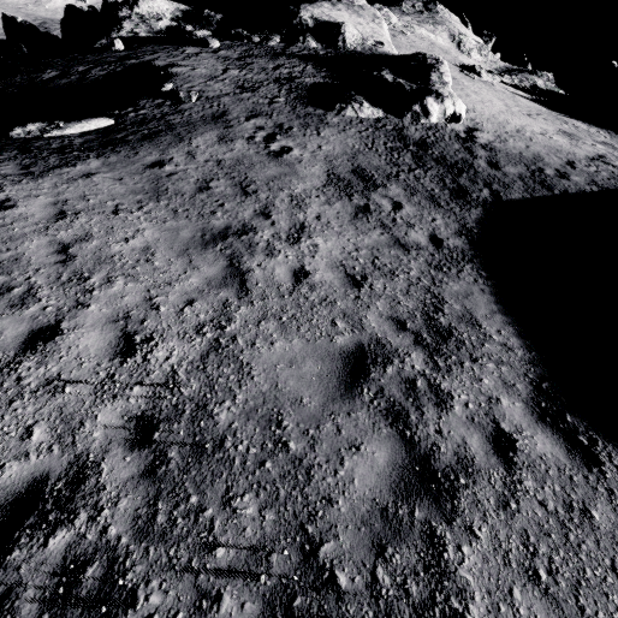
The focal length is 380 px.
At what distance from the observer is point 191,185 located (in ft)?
31.2

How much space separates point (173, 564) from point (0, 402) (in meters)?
2.56

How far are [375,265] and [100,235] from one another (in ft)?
17.5

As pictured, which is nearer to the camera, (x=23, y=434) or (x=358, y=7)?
(x=23, y=434)

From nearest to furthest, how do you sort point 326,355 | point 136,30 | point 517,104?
point 326,355 < point 136,30 < point 517,104

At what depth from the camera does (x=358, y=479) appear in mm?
3948

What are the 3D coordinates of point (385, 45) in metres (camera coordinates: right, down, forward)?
(5.50, -19.26, 29.15)

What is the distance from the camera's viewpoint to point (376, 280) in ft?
24.4

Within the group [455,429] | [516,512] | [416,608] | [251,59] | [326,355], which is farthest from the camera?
[251,59]

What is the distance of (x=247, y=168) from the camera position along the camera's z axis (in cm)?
1102

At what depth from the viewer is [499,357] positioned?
609cm

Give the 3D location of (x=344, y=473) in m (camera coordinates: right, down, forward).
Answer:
(0.36, 1.71, 3.98)

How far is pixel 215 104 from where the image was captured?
15.5 m

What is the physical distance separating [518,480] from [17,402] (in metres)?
5.51

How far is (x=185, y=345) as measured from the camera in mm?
5120

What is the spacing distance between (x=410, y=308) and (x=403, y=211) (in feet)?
15.2

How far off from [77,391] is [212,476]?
1.88 m

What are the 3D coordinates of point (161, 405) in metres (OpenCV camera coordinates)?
(-1.71, 1.13, 4.32)

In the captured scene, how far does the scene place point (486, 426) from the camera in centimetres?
487

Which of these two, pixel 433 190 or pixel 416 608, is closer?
pixel 416 608

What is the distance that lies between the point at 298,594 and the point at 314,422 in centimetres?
170

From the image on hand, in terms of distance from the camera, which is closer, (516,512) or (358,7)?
(516,512)

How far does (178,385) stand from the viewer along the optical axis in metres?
4.60
